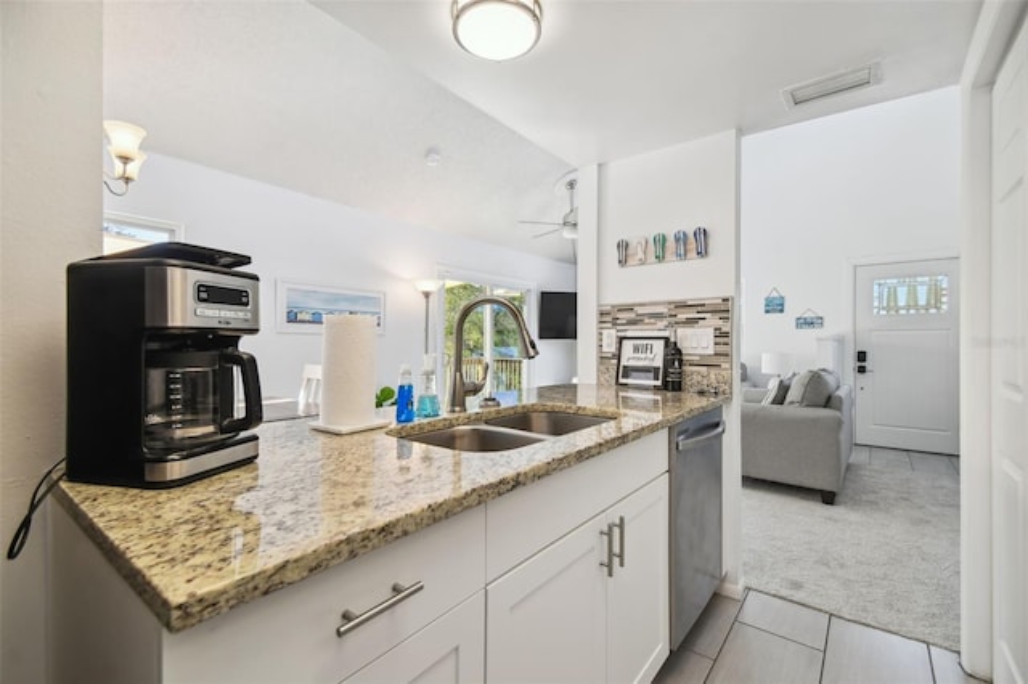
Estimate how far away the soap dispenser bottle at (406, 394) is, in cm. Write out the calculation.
Edge pixels: (405, 364), (405, 423)
Physical span ≈ 18.1 cm
Span in the image = 423 - 364 = 59 px
Focal length ≈ 460 px
Depth = focal length * physical span / span in the image = 460 * 18.1 / 59 = 141.1 cm
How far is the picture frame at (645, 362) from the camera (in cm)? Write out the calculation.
Edge pixels: (616, 362), (666, 362)
Physical span ≈ 25.6 cm
Span in the image = 666 - 616 = 50 px
Depth = focal length * physical span / span in the image = 460 * 25.6 / 50 = 235.5 cm
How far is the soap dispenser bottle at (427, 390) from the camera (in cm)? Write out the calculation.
Edge pixels: (428, 353), (428, 418)
Physical span ≈ 21.8 cm
Span in the image = 418 - 353 = 65 px
Depth = focal length * physical span / span in the image = 460 * 21.8 / 65 = 154.3 cm
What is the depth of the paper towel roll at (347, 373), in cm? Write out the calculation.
Edge pixels: (348, 314), (347, 432)
Physical span ≈ 31.5 cm
Span in the image = sqrt((348 - 347)^2 + (432 - 314)^2) = 118 px
Depth = focal length * physical span / span in the image = 460 * 31.5 / 118 = 122.8 cm
